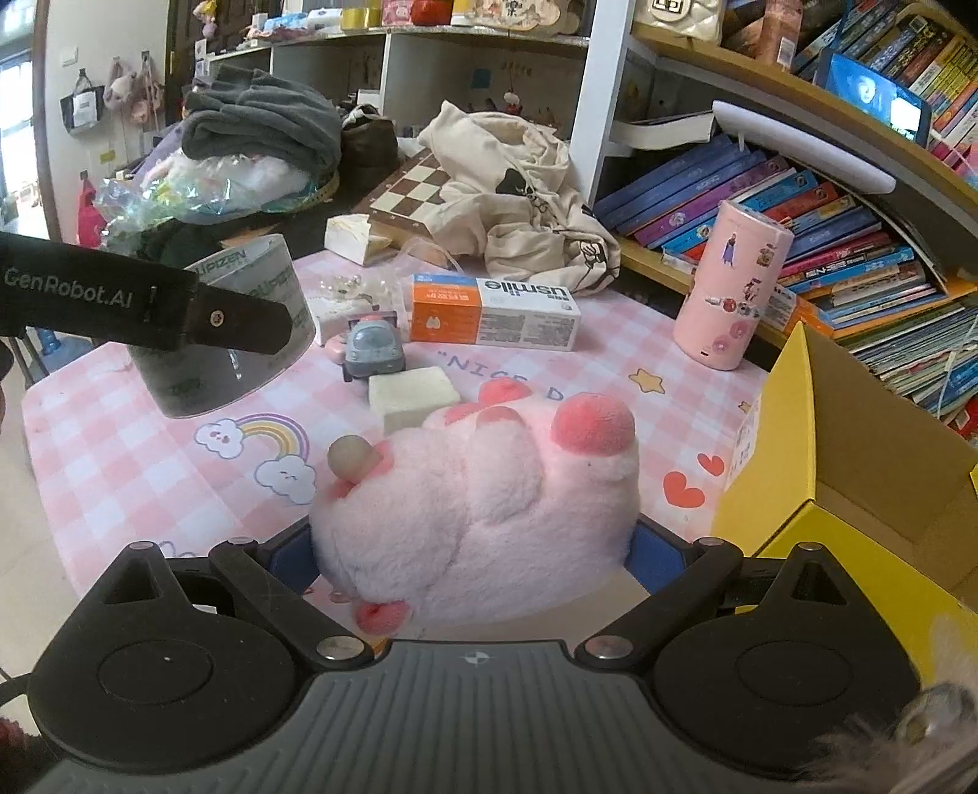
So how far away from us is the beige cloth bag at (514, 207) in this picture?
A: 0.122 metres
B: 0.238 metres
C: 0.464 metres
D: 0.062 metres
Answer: C
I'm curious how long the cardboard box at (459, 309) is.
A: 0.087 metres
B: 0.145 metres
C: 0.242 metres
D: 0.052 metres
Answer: B
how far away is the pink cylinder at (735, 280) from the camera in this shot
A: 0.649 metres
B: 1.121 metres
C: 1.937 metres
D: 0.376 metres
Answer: D
